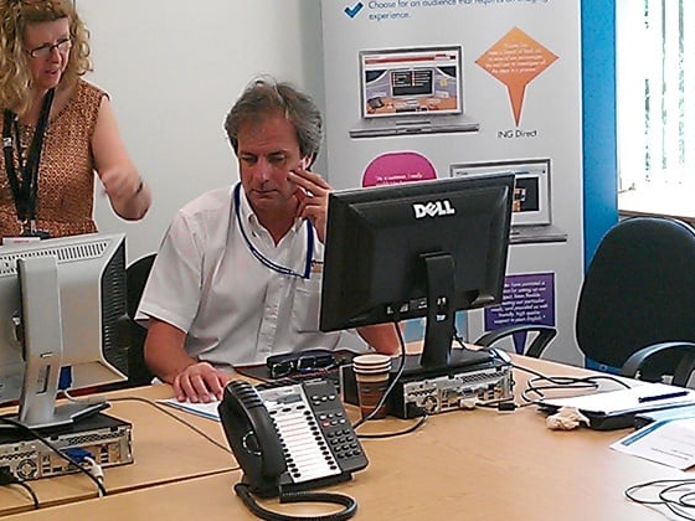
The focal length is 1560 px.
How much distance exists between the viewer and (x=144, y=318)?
375 cm

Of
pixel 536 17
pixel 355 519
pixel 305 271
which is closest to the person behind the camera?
pixel 355 519

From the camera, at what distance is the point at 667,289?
4.23m

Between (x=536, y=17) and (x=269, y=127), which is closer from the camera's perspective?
(x=269, y=127)

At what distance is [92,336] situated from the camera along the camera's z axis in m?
2.90

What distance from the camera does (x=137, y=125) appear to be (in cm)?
516

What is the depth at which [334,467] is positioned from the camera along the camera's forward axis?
267cm

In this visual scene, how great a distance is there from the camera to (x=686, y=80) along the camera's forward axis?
5.58 metres

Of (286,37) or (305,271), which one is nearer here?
(305,271)

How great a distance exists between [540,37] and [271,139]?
5.67 feet

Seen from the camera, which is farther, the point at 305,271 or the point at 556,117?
the point at 556,117

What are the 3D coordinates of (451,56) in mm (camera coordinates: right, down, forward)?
(337, -665, 5088)

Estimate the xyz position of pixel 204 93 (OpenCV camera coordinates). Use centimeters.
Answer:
(-47, -55, 526)

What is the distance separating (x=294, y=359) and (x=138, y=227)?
74.8 inches

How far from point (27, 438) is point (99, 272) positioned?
0.32 meters

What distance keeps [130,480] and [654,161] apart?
3472 millimetres

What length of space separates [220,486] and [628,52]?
3.52 metres

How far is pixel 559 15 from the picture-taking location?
5.06 meters

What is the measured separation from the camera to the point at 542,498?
99.9 inches

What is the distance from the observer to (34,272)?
280 centimetres

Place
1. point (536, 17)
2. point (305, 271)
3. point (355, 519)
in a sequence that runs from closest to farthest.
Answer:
1. point (355, 519)
2. point (305, 271)
3. point (536, 17)

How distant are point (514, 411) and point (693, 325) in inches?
45.5

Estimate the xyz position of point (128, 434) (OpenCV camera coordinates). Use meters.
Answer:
(-0.40, 0.32, 2.89)
